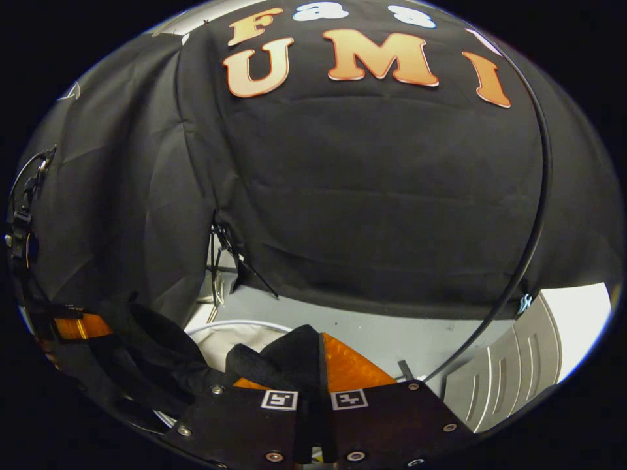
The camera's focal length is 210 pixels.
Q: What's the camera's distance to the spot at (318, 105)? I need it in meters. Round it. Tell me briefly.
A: The camera sees the spot at (318, 105) at a depth of 0.57 meters.
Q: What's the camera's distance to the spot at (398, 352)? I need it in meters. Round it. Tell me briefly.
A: The camera sees the spot at (398, 352) at a depth of 0.73 meters.
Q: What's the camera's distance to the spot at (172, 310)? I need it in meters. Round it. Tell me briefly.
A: The camera sees the spot at (172, 310) at a depth of 0.80 meters.
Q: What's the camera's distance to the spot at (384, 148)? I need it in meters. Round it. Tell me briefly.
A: The camera sees the spot at (384, 148) at a depth of 0.59 meters.
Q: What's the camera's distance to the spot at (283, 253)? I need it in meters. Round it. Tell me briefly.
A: The camera sees the spot at (283, 253) at a depth of 0.95 meters.
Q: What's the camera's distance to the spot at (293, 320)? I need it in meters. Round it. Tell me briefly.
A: The camera sees the spot at (293, 320) at a depth of 0.98 meters.
